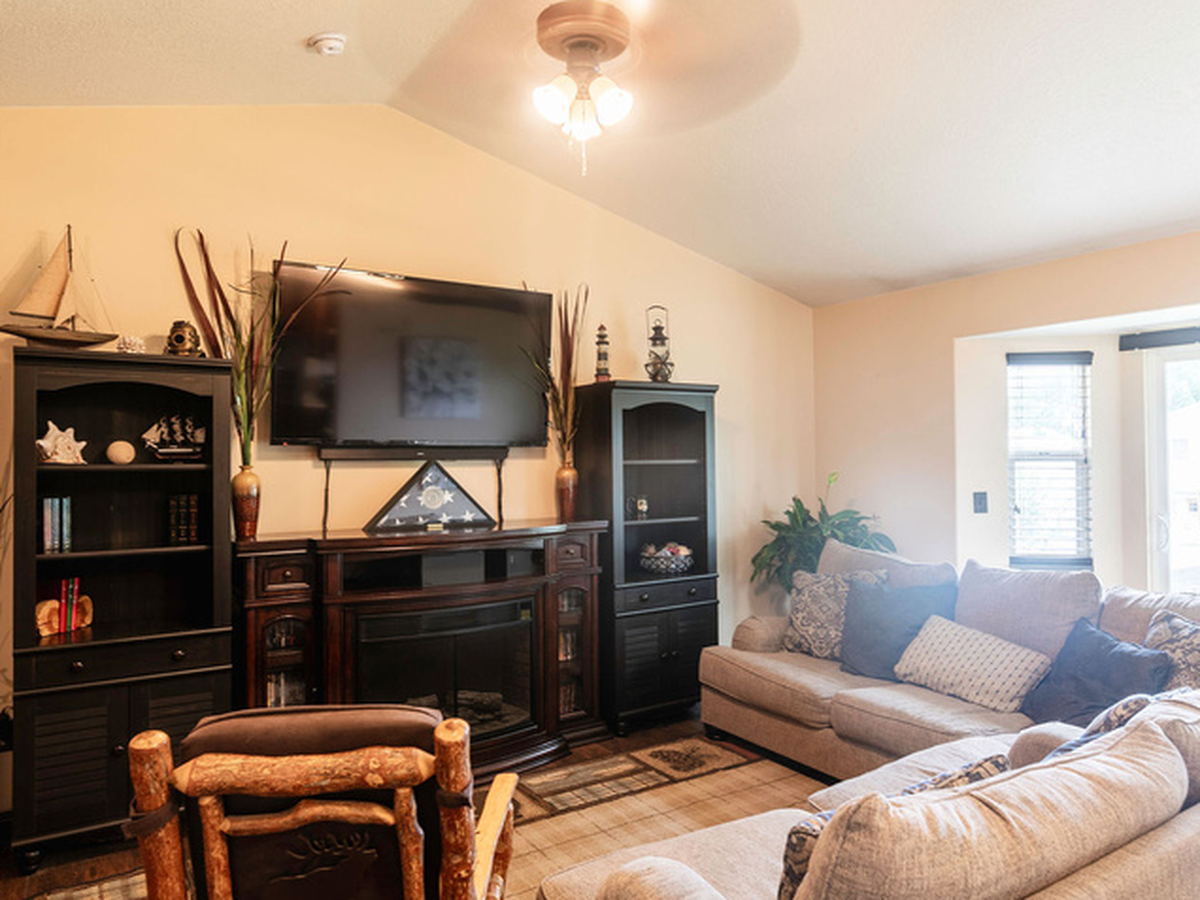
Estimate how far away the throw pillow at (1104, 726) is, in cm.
177.8
